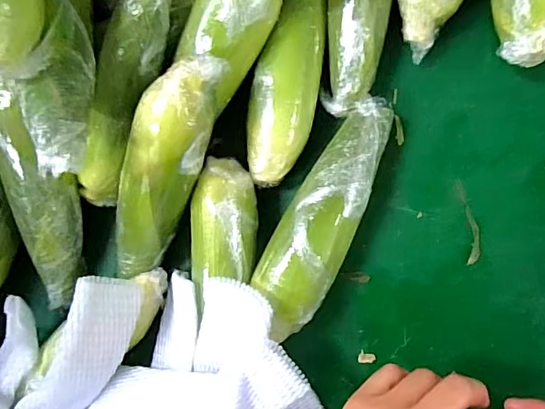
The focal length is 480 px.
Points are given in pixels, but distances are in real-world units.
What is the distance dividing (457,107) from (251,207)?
8.36 inches

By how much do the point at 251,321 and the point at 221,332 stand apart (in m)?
0.037

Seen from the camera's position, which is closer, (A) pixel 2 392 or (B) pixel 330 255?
(B) pixel 330 255

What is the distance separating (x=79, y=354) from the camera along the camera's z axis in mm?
415

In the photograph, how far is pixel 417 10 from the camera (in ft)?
1.376

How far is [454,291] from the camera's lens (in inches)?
17.22

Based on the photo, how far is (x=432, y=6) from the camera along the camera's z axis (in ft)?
1.359

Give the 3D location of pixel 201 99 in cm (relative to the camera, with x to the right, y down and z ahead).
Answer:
(-5.5, -8.1, 38.3)

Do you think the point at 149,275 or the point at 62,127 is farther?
the point at 149,275

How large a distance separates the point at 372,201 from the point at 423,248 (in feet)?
0.219

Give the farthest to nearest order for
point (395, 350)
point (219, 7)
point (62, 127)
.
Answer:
1. point (395, 350)
2. point (219, 7)
3. point (62, 127)

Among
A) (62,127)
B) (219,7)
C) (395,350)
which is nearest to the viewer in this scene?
(62,127)

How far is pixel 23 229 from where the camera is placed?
1.562ft

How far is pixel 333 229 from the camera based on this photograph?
0.413 meters

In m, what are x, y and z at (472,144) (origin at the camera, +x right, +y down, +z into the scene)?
(0.186, -0.055, 0.442)

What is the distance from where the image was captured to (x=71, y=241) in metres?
0.486

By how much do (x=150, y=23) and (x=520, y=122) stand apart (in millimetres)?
335

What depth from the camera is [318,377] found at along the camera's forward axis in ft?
1.470

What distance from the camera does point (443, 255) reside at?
17.40 inches

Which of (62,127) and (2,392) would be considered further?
(2,392)

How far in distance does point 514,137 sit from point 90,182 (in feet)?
1.321

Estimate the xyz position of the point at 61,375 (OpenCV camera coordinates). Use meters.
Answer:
(-0.189, 0.154, 0.424)

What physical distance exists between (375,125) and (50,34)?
0.267 m
